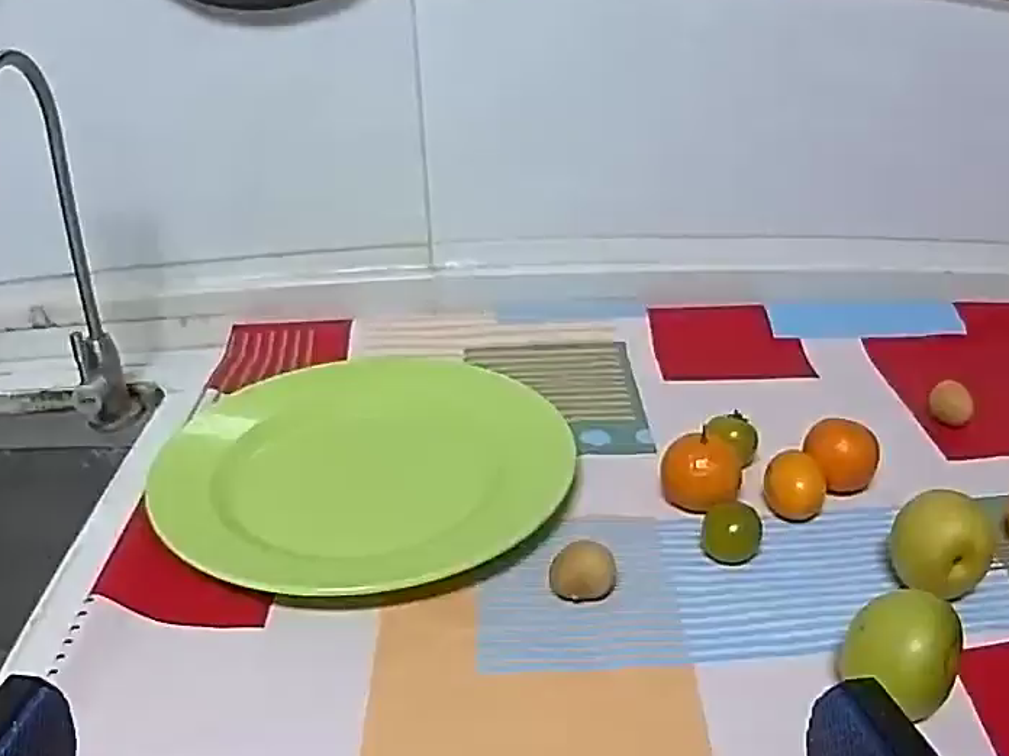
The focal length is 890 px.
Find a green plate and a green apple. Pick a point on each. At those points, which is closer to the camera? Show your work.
Green plate: at (374, 475), depth ≈ 47.4 cm
Green apple: at (905, 639), depth ≈ 28.5 cm
Depths: 28.5 < 47.4
Answer: green apple
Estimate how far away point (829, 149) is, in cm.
57.7
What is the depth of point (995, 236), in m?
0.60
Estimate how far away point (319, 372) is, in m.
0.55
